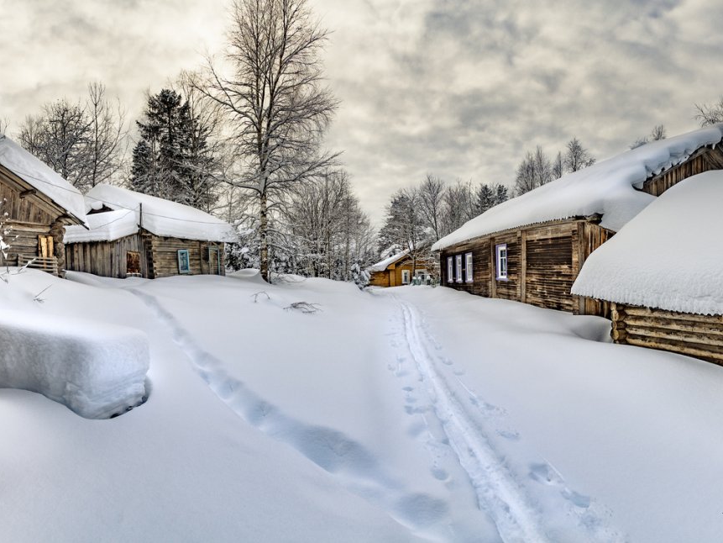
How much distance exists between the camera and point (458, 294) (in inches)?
753

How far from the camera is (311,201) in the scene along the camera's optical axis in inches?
1282

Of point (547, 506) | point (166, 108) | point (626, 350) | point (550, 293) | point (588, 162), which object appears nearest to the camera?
point (547, 506)

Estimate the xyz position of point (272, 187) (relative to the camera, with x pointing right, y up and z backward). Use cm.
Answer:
(-428, 402, -1730)

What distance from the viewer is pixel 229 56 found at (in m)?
17.0

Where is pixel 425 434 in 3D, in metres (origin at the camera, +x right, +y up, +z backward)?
(0.85, -2.20, -4.97)

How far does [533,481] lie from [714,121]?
3485 cm

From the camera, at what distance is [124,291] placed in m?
11.9

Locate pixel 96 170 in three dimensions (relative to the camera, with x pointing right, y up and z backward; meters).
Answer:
(-18.49, 7.05, -25.06)

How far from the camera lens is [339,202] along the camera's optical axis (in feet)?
119

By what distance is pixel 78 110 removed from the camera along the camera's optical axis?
23958 millimetres

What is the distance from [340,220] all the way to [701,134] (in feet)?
92.6

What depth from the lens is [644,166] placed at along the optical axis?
38.3 ft

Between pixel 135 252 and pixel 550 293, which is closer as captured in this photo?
pixel 550 293

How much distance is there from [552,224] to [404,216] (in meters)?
27.4

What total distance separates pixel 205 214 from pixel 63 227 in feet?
29.8

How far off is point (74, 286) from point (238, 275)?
1209 centimetres

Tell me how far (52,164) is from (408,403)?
27.9 meters

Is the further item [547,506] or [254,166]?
[254,166]

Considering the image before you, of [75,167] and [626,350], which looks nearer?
[626,350]

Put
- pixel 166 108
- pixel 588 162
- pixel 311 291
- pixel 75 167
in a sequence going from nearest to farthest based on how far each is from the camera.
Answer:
1. pixel 311 291
2. pixel 75 167
3. pixel 166 108
4. pixel 588 162

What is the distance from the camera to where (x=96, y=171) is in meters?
25.1

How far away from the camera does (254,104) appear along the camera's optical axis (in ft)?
56.5
